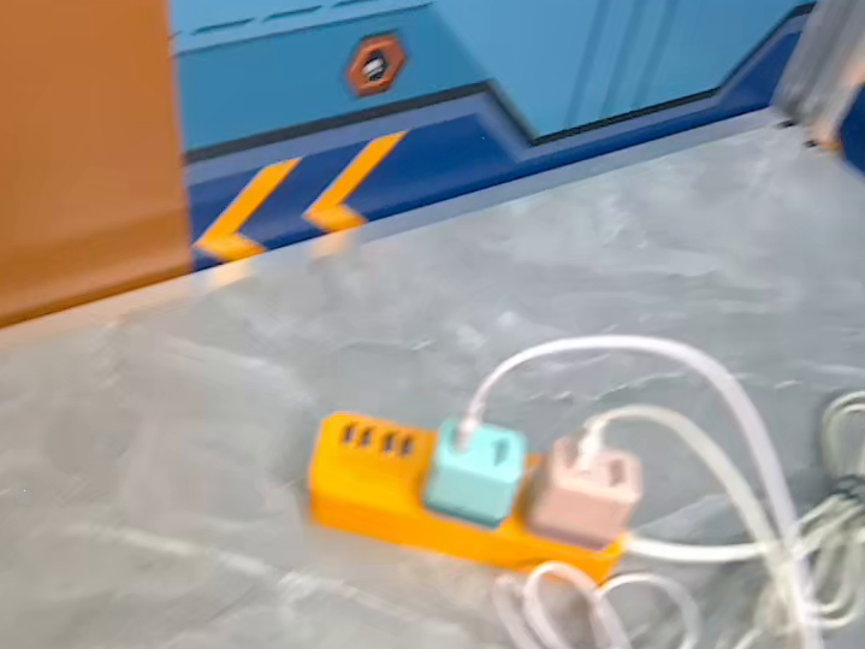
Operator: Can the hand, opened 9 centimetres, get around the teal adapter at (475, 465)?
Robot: Yes
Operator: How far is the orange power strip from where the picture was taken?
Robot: Its depth is about 40.7 centimetres.
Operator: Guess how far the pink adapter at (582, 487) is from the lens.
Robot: 36.2 centimetres, roughly.
